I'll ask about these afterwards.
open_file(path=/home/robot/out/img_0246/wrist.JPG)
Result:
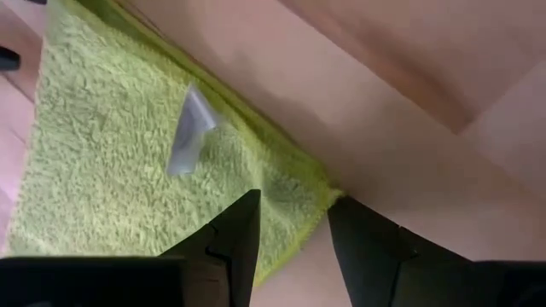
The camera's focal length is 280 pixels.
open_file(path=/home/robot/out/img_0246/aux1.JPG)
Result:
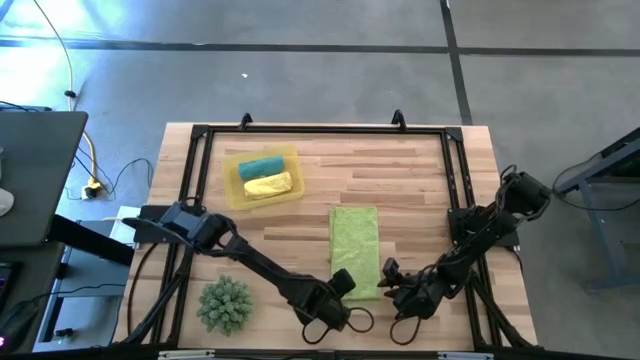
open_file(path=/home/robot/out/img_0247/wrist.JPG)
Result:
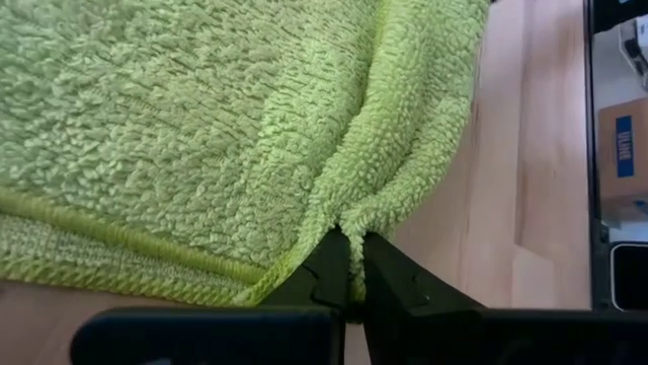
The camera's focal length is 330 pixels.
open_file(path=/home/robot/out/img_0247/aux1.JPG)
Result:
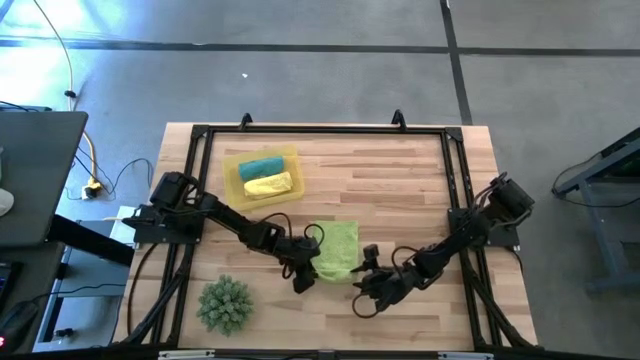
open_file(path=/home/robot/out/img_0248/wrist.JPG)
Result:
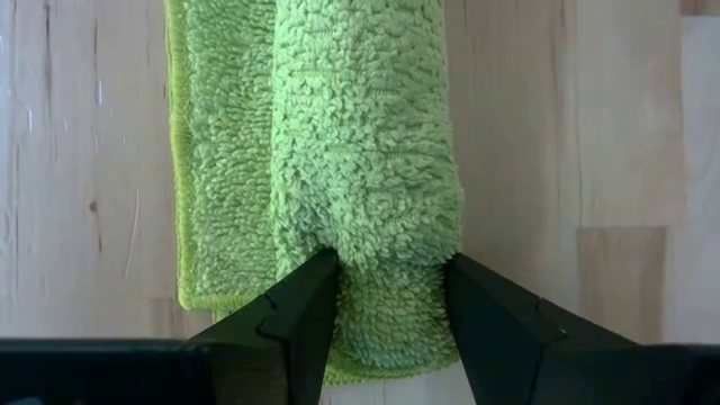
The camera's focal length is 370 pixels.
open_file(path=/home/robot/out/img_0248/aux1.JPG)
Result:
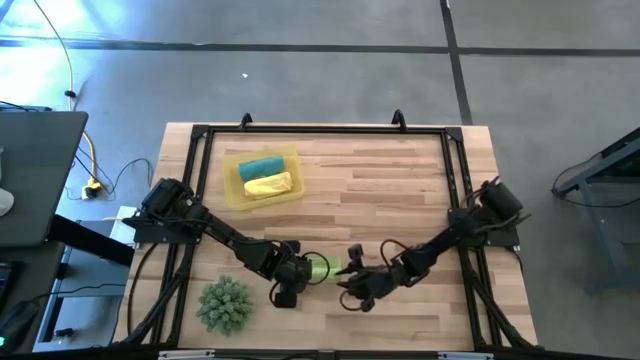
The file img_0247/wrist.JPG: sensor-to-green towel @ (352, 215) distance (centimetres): 9.6
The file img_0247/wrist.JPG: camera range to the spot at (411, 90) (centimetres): 11.6
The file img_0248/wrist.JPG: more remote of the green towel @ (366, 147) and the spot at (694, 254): spot at (694, 254)
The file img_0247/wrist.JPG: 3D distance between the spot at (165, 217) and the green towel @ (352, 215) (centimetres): 5.3
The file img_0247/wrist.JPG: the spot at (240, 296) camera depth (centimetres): 9.7
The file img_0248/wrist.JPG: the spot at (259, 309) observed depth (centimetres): 6.7
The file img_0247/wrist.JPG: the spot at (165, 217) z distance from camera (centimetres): 9.2
